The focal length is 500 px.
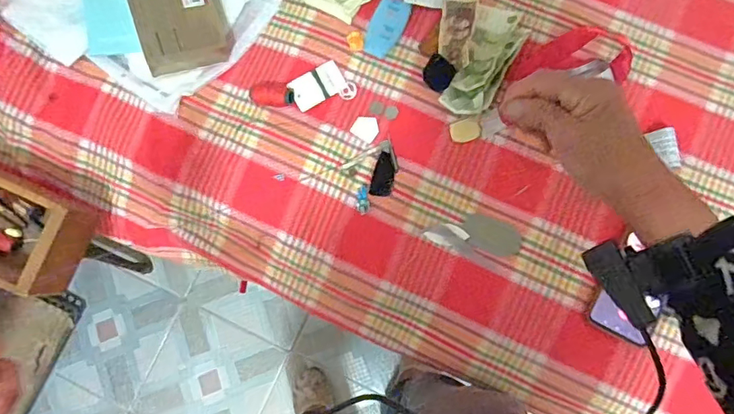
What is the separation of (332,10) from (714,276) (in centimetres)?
53.4

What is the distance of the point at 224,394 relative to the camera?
48.99 inches

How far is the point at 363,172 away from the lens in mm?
644

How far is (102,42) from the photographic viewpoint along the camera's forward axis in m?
0.676

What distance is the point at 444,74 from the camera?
0.651 metres

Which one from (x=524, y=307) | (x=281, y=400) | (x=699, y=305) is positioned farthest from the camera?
(x=281, y=400)

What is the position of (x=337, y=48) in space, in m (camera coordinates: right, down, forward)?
(-0.040, -0.212, 0.670)

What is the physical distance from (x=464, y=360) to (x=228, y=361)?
79.7 cm

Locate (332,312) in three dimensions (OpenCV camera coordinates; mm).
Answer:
(-46, 141, 671)

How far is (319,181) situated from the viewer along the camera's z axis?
0.643 metres

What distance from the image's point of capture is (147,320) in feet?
4.136

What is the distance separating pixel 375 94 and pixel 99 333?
1.015 m

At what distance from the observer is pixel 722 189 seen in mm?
631

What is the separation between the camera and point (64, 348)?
125.7cm

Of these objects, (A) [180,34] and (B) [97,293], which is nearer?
(A) [180,34]

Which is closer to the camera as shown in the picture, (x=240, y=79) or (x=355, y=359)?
(x=240, y=79)

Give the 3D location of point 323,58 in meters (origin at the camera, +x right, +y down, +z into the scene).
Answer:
(-0.058, -0.198, 0.669)

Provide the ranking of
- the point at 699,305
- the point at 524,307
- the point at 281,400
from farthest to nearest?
the point at 281,400 > the point at 524,307 > the point at 699,305

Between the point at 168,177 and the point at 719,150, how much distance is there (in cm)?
71.4

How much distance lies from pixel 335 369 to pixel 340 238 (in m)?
0.690

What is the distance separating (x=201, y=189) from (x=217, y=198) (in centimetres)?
2.5

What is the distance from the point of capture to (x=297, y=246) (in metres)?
0.645
